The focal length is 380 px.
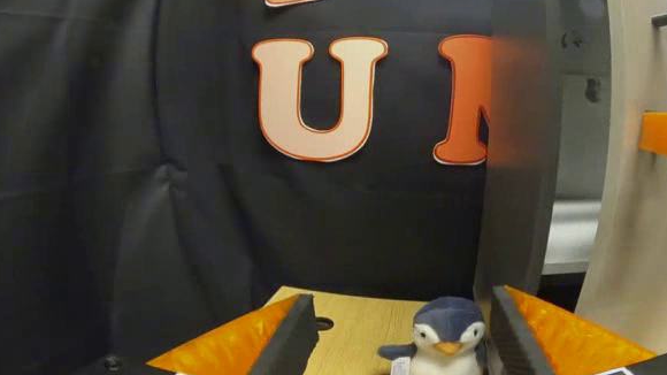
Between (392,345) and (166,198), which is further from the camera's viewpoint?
(166,198)

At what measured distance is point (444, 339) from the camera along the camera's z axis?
0.43 m

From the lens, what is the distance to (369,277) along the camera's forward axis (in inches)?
35.49

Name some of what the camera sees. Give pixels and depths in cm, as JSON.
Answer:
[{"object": "plush penguin", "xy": [444, 368], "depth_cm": 46.3}, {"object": "cabinet", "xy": [520, 81], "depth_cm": 36.6}]

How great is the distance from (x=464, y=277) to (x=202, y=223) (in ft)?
2.26

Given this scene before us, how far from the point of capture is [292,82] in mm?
827

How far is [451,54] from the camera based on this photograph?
0.69 m

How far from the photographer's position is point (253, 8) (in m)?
0.82

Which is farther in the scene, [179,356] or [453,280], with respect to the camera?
[453,280]

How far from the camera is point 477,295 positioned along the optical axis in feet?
1.93

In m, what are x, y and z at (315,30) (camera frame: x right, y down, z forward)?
(-0.053, -0.412, 0.790)

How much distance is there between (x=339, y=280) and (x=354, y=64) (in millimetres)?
601

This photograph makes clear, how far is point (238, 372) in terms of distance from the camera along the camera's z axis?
0.10 m

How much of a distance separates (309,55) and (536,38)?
0.60 m

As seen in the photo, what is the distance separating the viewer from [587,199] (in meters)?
0.53

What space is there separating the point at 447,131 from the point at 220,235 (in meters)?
0.68

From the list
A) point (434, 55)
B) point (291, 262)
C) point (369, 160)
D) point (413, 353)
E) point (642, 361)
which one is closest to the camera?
point (642, 361)

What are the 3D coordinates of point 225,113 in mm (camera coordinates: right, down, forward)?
(-286, -208, 914)
